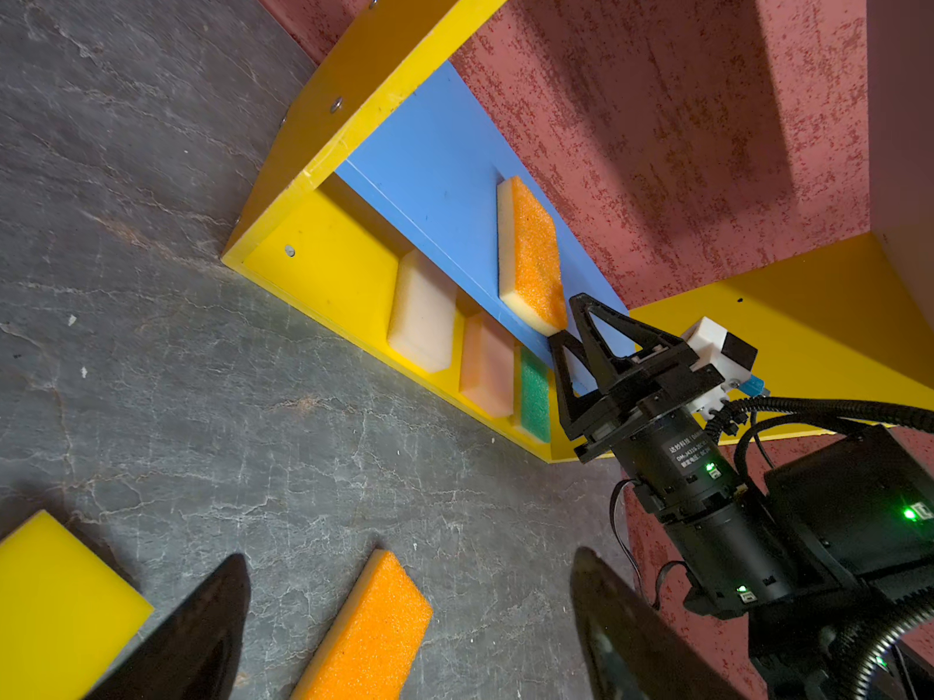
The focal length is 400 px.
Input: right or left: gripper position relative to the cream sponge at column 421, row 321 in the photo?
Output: Left.
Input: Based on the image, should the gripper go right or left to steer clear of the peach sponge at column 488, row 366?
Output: Left.
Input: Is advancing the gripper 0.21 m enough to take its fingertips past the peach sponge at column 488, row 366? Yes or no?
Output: No.
